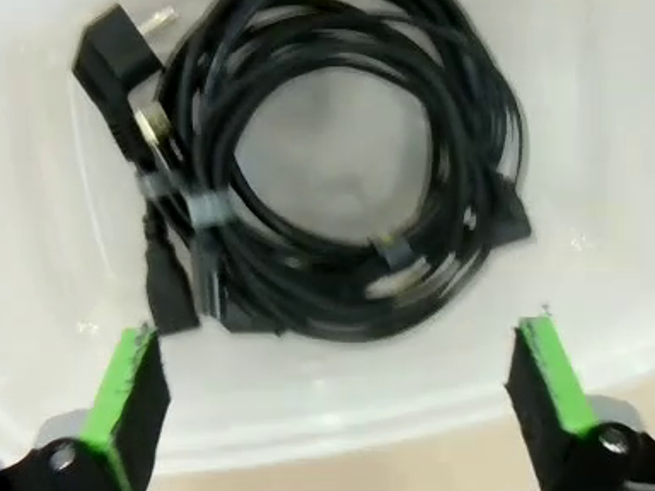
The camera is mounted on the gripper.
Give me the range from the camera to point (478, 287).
31.3 centimetres
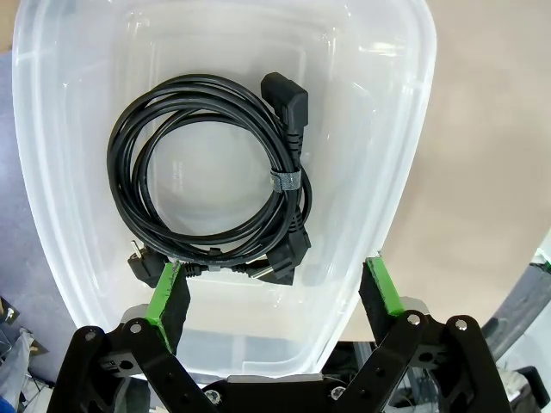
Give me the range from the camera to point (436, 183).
28.5 centimetres
